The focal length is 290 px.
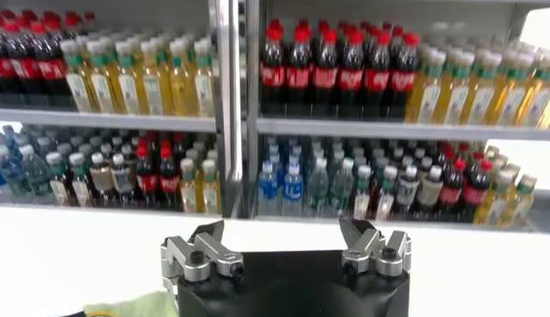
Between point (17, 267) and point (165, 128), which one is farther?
point (165, 128)

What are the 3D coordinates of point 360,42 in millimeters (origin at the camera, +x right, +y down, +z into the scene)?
(222, -300, 763)

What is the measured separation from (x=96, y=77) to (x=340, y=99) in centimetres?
68.2

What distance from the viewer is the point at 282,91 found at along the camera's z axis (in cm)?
82.2

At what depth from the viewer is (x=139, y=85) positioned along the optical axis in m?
0.82

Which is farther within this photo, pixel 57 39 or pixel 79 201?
pixel 79 201

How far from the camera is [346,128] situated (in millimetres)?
816

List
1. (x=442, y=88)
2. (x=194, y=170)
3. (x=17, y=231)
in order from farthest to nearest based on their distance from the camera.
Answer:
1. (x=194, y=170)
2. (x=442, y=88)
3. (x=17, y=231)

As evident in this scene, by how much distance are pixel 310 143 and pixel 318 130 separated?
0.648 feet

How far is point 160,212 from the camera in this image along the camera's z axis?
99.2cm

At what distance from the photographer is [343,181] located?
898 millimetres

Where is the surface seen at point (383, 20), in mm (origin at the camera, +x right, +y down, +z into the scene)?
(381, -483, 1029)

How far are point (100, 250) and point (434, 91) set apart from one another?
35.63 inches

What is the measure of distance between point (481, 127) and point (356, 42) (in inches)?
16.76

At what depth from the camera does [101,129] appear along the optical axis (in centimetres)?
112.3

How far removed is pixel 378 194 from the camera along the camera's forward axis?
92.8cm

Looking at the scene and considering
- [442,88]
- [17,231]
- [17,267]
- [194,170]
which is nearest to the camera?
[17,267]

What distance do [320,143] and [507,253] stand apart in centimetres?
59.0

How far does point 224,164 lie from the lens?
30.84 inches

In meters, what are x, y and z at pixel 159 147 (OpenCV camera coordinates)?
(-0.380, -0.036, 0.967)

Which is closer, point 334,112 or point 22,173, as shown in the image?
point 334,112

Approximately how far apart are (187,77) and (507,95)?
2.856 feet

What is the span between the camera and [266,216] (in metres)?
0.98
